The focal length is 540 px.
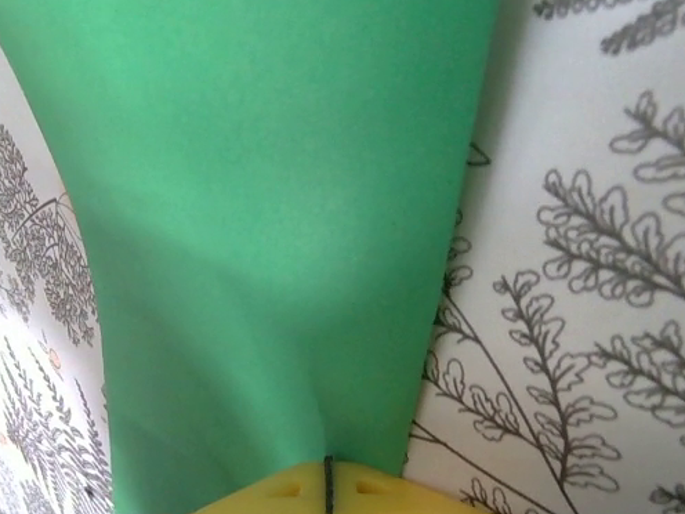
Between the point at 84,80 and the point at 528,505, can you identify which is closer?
the point at 528,505

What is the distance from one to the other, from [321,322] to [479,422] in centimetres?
2.6

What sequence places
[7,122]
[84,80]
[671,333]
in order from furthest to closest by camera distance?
[7,122], [84,80], [671,333]

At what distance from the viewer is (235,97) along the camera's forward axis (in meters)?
0.080

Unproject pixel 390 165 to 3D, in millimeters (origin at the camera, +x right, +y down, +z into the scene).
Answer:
(6, -11, 65)

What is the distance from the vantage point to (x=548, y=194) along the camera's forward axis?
5.6cm

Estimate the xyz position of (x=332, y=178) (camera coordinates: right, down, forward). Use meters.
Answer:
(-0.001, -0.010, 0.071)

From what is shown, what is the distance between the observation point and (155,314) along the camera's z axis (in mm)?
118

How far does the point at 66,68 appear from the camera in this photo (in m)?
0.112

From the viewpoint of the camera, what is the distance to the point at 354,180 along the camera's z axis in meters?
0.069

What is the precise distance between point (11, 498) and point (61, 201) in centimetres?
27.8

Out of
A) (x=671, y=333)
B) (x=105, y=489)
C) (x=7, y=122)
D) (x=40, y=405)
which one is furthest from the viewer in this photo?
(x=40, y=405)

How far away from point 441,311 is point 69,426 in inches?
6.97

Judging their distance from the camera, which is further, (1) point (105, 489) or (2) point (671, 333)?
(1) point (105, 489)

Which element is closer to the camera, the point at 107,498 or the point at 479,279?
the point at 479,279

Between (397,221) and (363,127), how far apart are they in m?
0.012

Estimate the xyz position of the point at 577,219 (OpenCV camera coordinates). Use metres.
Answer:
(0.024, -0.004, 0.055)

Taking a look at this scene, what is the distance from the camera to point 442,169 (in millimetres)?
62

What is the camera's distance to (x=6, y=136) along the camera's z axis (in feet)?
0.507

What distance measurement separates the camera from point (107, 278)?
0.130m

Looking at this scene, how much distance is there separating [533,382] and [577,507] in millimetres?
16

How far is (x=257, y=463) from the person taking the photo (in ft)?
0.347

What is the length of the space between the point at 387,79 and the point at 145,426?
0.383 ft
